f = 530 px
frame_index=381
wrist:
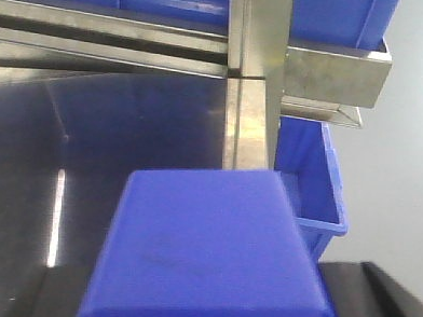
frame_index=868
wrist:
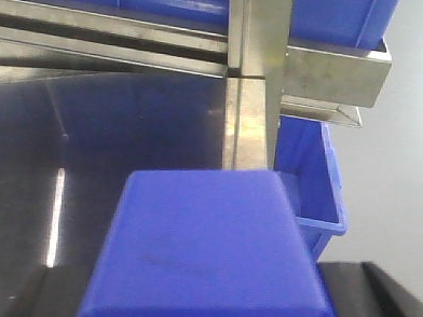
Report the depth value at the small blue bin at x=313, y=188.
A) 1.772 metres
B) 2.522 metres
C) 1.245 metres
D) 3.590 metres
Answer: C) 1.245 metres
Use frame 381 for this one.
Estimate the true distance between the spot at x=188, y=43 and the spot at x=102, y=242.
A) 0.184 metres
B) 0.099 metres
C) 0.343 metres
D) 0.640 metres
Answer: C) 0.343 metres
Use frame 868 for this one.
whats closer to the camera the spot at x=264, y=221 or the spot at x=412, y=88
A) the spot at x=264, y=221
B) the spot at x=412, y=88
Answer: A) the spot at x=264, y=221
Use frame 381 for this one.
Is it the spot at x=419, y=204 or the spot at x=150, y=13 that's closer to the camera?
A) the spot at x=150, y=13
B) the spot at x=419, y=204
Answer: A) the spot at x=150, y=13
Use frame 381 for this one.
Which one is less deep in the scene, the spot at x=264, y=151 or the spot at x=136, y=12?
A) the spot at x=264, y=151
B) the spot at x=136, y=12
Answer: A) the spot at x=264, y=151
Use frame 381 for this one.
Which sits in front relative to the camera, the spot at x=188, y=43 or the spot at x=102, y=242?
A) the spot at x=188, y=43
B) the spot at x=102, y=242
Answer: B) the spot at x=102, y=242
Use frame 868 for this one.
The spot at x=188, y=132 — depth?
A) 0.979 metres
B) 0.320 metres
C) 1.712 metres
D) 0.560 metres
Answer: D) 0.560 metres
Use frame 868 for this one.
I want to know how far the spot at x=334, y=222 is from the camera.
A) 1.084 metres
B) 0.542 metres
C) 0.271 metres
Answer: A) 1.084 metres
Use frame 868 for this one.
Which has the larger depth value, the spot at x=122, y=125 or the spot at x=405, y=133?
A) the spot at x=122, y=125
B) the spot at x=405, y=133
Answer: B) the spot at x=405, y=133
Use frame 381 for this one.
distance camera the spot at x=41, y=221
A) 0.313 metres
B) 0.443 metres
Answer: B) 0.443 metres
